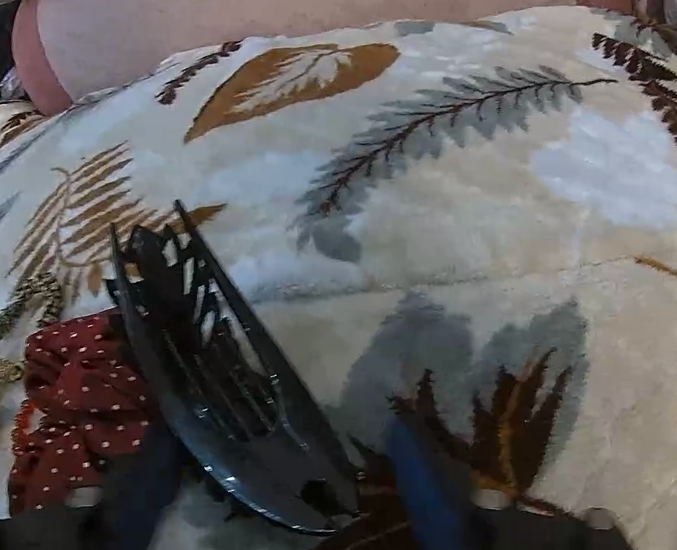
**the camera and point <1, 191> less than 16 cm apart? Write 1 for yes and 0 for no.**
0

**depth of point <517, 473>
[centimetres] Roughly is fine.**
Around 11 cm.

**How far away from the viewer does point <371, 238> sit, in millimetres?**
165 mm from the camera.

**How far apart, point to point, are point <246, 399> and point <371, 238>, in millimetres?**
They're about 85 mm apart.

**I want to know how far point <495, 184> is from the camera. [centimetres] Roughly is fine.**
The camera is 17 cm from point <495, 184>.

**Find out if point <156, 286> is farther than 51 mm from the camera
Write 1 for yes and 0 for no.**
1

